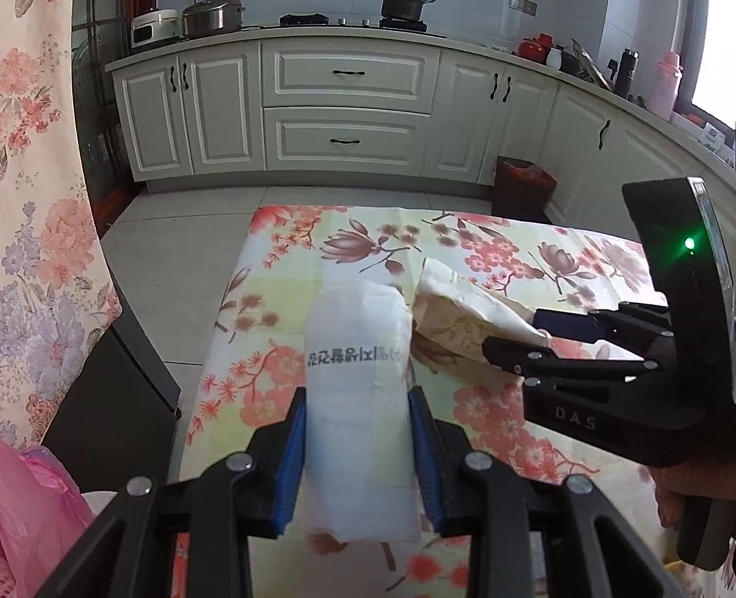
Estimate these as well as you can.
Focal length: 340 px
[INFO] the spot at 205,415 depth (m): 0.181
[INFO] depth to the spot at 246,523 (m): 0.061
[INFO] the spot at 172,61 to the spot at 129,538 straight line (m): 1.691
[INFO] the spot at 152,235 to the spot at 290,212 straight line (m): 1.322
[INFO] depth at the spot at 172,61 (m): 1.045
[INFO] camera proximity the spot at 152,235 vs the spot at 290,212: spot at 290,212
[INFO] distance camera to the spot at 182,501 (m): 0.063
